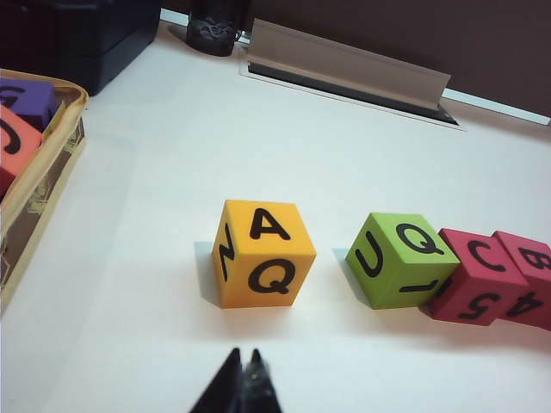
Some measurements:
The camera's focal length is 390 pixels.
**Question:** In which direction, leftward or rightward from the camera, would a sideways sweep of the pink-red block at (486, 284) bring it into contact with the lime green block at (399, 258)?
**Answer:** leftward

**Question:** Between the pink-red block at (486, 284) and the lime green block at (399, 258), which would min() with key set to pixel x return, the lime green block at (399, 258) or the pink-red block at (486, 284)?
**Answer:** the lime green block

